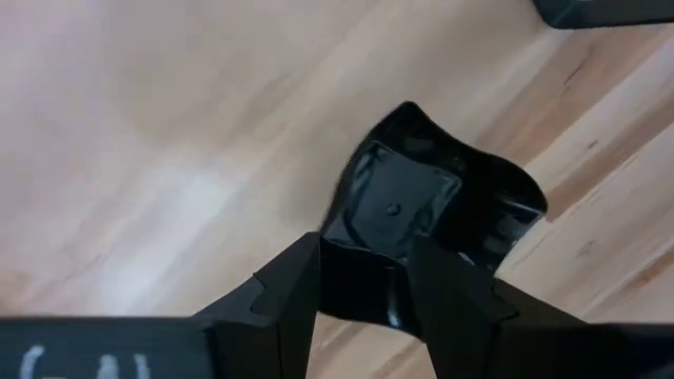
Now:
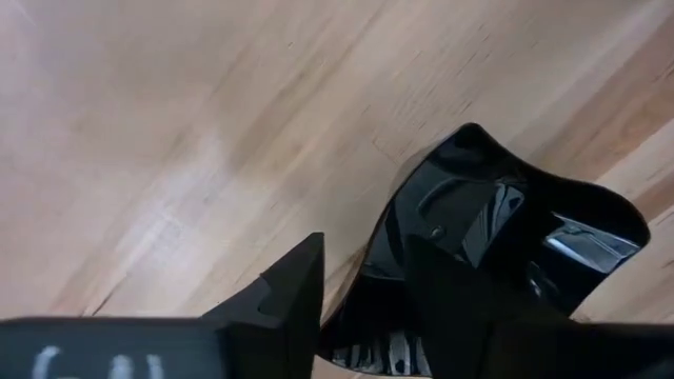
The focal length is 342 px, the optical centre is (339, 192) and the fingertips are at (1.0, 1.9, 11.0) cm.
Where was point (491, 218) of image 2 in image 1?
[437, 197]
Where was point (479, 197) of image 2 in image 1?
[428, 178]
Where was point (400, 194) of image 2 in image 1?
[357, 167]
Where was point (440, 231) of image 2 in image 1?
[395, 207]
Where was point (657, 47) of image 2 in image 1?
[551, 71]
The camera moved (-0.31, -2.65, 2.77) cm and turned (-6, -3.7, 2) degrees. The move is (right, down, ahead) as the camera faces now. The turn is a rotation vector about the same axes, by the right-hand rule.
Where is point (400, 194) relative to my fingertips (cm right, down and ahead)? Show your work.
Same point in image 1: (357, 167)
Lens distortion: small
Without the rotation = (357, 167) rotated by (6, 3.7, -2) degrees = (378, 129)
Disparity in y = 129 - 194 = -65 px
Pixels from centre = 129 - 192 = -63 px
Depth = (focal length · move down - pixels from centre · move ahead) / disparity = (342 · (-2.65) - (-63) · 2.77) / (-65) = (-906.3 - (-174.51)) / (-65) = -731.79 / (-65) = 11.3 cm
Right of the camera = (x - centre x) · depth / focal length = (400 - 339) · 11.3 / 342 = 2.0 cm
Down from the camera = (y - centre y) · depth / focal length = (194 - 192) · 11.3 / 342 = 0.1 cm
From the fingertips = (right, down, depth) - fingertips = (2.0, 0.1, 11.3) - (1.0, 1.9, 11.0) = (1.0, -1.8, 0.3) cm
Would the fingertips close on that exact spot? maybe
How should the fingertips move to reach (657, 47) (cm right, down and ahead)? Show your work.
Same point in image 1: (551, 71)
Lens distortion: small
Without the rotation = (551, 71) rotated by (6, 3.7, -2) degrees = (588, 14)
Disparity in x = 588 - 657 = -69 px
Pixels from centre = 588 - 339 = 249 px
Depth = (focal length · move right - pixels from centre · move ahead) / disparity = (342 · (-0.31) - 249 · 2.77) / (-69) = (-106.02 - 689.73) / (-69) = -795.75 / (-69) = 11.5 cm
Right of the camera = (x - centre x) · depth / focal length = (657 - 339) · 11.5 / 342 = 10.7 cm
Down from the camera = (y - centre y) · depth / focal length = (47 - 192) · 11.5 / 342 = -4.9 cm
From the fingertips = (right, down, depth) - fingertips = (10.7, -4.9, 11.5) - (1.0, 1.9, 11.0) = (9.7, -6.8, 0.5) cm
Would the fingertips close on that exact spot? no
